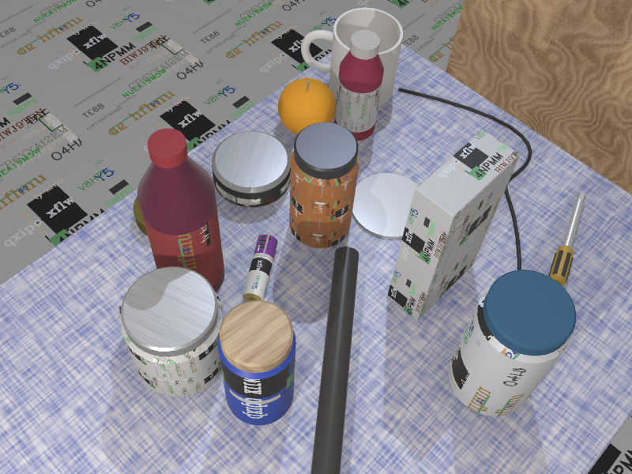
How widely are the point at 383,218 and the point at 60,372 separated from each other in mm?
358

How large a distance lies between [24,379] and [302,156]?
12.86 inches

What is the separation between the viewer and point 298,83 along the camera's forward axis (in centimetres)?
81.5

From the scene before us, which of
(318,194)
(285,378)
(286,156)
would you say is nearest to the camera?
(285,378)

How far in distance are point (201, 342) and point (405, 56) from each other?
1.634 feet

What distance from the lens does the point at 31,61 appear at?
1.761m

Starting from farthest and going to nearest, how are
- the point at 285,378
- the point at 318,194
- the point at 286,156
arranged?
the point at 286,156 > the point at 318,194 > the point at 285,378

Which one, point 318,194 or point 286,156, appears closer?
point 318,194

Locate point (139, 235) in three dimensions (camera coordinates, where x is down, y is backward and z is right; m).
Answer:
(-0.002, -0.766, -0.184)

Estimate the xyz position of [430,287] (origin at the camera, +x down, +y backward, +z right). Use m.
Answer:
(0.046, -0.673, 0.105)

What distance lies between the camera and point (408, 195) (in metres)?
0.804

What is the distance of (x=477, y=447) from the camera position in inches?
25.92

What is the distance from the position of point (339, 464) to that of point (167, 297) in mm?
204

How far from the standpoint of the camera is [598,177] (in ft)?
2.740

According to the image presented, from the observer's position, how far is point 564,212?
2.643ft

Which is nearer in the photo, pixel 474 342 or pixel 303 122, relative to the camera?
pixel 474 342

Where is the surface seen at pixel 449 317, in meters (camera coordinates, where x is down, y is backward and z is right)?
(0.080, -0.729, 0.132)

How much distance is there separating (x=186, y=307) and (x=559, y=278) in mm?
377

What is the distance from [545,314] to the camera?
1.870 feet

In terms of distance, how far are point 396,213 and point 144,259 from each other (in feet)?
0.884

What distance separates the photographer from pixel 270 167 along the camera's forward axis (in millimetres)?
778

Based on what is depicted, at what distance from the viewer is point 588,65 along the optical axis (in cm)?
107.1
